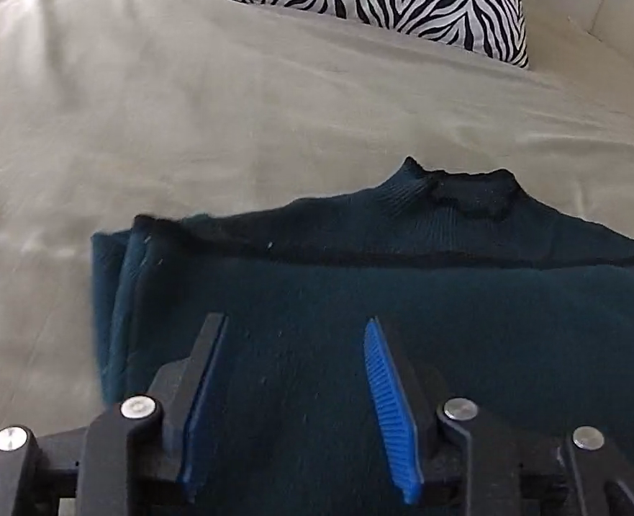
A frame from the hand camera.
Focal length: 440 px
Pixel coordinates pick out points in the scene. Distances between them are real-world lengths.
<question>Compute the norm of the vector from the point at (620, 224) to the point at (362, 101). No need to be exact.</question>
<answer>29 centimeters</answer>
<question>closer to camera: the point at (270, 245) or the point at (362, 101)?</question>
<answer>the point at (270, 245)</answer>
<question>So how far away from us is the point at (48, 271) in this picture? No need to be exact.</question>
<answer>19 centimeters</answer>
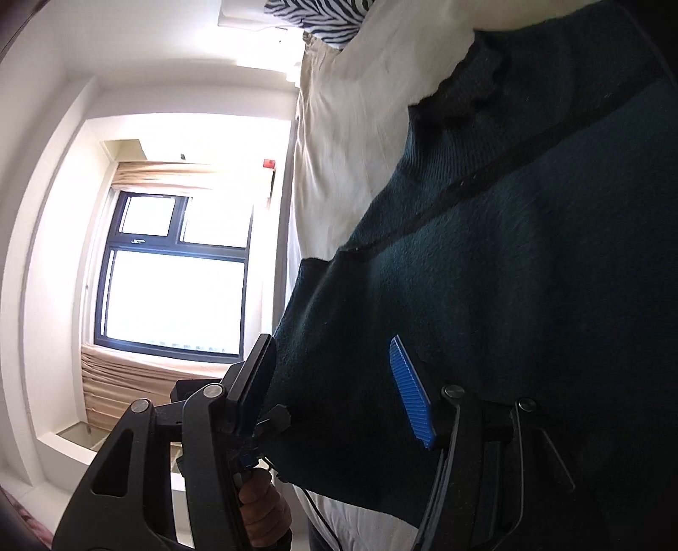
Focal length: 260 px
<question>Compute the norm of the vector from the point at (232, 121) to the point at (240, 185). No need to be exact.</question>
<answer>73 centimeters</answer>
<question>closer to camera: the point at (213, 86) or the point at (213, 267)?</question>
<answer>the point at (213, 86)</answer>
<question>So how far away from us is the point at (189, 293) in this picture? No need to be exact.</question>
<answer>212 centimeters</answer>
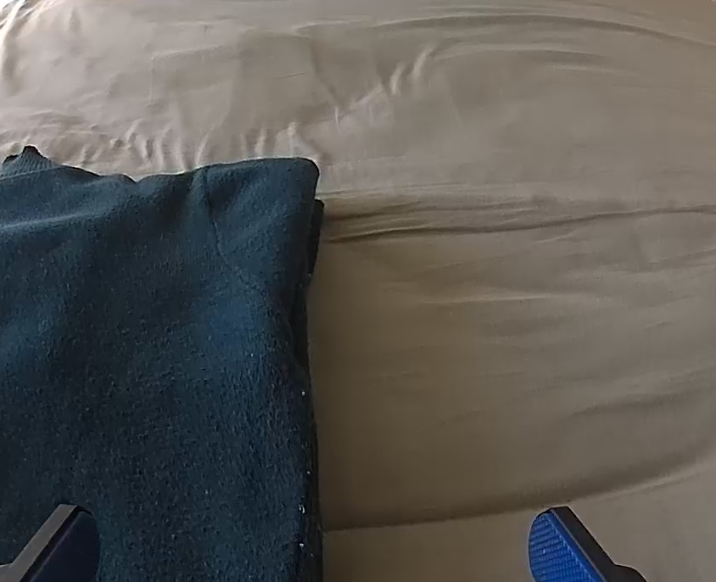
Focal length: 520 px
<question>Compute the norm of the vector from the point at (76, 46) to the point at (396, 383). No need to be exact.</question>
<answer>64 centimeters</answer>
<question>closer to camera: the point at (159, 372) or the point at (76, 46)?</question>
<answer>the point at (159, 372)</answer>
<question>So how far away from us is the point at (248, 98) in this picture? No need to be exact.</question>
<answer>43 centimeters</answer>
